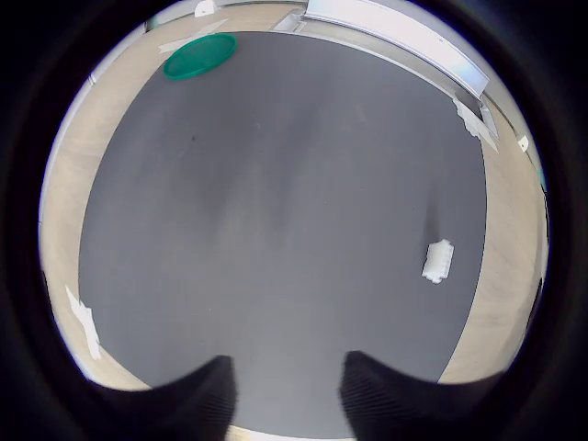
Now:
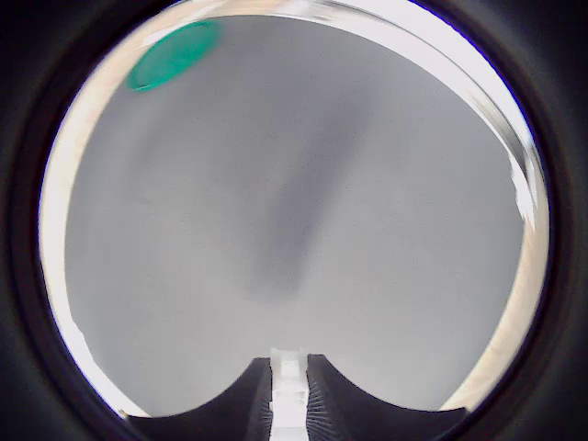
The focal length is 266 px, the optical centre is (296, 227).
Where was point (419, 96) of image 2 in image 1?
[365, 70]
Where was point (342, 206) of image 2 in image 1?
[328, 125]
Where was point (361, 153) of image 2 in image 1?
[333, 100]
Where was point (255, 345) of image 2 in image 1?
[287, 221]
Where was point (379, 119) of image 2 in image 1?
[341, 84]
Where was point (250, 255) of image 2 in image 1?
[277, 156]
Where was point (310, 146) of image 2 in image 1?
[304, 99]
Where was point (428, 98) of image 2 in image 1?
[372, 71]
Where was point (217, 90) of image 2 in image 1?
[240, 77]
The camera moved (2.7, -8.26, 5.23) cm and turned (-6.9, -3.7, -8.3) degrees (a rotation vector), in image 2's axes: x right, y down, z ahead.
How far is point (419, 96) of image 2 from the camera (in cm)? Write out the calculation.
Same point in image 1: (365, 70)
Lens distortion: too large to triangulate
Depth ≈ 11.7 cm
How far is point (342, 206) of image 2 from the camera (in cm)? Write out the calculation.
Same point in image 1: (328, 125)
Lens distortion: too large to triangulate
Depth ≈ 11.6 cm
